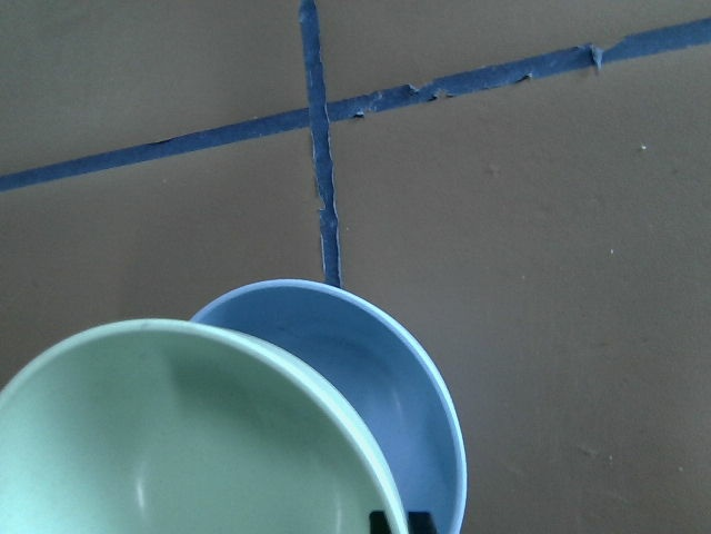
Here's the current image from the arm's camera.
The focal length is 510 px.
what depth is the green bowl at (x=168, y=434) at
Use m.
0.193 metres
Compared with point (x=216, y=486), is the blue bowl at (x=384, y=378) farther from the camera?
yes
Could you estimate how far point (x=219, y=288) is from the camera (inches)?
10.9 inches
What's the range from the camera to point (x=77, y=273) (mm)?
310 millimetres
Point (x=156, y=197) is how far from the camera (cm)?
29.1 centimetres
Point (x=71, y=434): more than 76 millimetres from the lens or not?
yes
